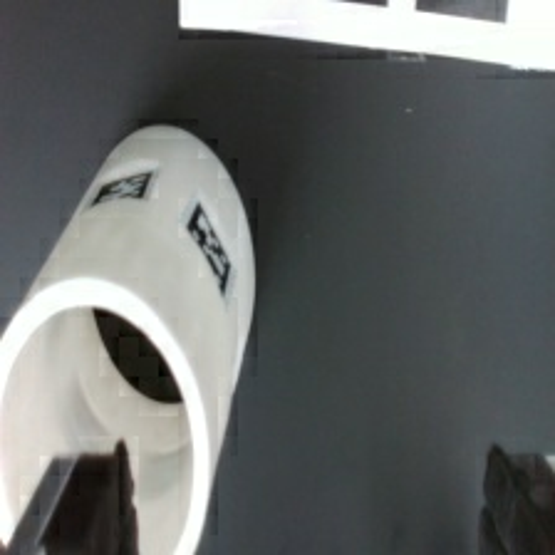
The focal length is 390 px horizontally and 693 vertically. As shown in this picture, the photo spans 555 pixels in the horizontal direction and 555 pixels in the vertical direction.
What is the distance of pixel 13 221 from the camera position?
19.6 centimetres

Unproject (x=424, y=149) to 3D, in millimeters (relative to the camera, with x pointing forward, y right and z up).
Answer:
(206, 75, 36)

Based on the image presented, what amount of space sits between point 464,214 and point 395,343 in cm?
5.4

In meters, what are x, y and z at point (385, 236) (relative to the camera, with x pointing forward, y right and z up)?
(0.212, 0.056, 0.011)

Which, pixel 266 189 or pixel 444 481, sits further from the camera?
pixel 444 481

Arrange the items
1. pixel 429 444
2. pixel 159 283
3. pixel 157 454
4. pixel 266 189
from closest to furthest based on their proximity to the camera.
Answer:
pixel 159 283 < pixel 157 454 < pixel 266 189 < pixel 429 444

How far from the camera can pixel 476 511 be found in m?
0.242

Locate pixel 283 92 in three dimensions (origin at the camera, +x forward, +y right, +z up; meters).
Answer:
(0.196, 0.001, 0.051)

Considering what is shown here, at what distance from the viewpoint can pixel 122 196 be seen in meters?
0.138

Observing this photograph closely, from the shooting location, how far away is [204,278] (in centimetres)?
13.5

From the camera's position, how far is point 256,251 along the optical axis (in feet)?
0.682

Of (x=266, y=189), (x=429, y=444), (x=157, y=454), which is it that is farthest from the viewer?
(x=429, y=444)

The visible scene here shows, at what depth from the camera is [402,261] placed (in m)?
0.214

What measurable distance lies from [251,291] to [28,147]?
0.115 meters

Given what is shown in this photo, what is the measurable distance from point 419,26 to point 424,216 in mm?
55

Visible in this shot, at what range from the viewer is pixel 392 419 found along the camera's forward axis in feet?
0.750

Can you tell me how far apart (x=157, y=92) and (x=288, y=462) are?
134 millimetres

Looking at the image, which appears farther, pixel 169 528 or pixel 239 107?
pixel 239 107

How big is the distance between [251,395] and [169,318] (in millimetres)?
113

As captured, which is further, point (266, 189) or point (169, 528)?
point (266, 189)

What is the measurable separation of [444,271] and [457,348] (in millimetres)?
28

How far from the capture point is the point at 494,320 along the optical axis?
224 mm

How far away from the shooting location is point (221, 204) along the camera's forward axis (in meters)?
0.176
